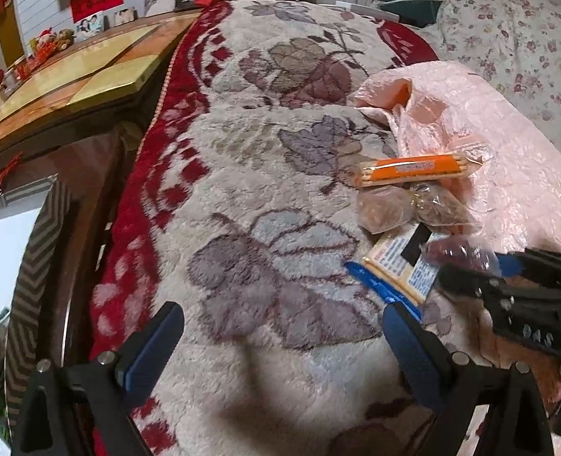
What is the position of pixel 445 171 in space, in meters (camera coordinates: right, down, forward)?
(0.138, -0.048, 0.177)

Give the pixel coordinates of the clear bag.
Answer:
[457, 253]

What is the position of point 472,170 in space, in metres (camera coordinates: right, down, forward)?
(0.162, -0.050, 0.167)

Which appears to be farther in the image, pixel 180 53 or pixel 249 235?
pixel 180 53

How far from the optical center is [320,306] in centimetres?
16.1

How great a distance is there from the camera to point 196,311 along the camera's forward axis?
0.155 m

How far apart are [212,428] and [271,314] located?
89mm

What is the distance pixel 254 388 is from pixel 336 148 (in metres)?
0.255

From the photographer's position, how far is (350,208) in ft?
0.738

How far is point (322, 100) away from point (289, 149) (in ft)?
0.521

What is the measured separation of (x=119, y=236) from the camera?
0.207 meters

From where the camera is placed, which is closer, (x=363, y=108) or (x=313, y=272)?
(x=313, y=272)

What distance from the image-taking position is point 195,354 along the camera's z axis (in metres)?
0.148

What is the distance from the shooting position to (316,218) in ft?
0.707

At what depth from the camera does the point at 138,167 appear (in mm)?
259

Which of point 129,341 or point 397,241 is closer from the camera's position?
point 129,341

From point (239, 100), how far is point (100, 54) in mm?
646

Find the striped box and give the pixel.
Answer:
(33, 262)

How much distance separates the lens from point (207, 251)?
191 mm
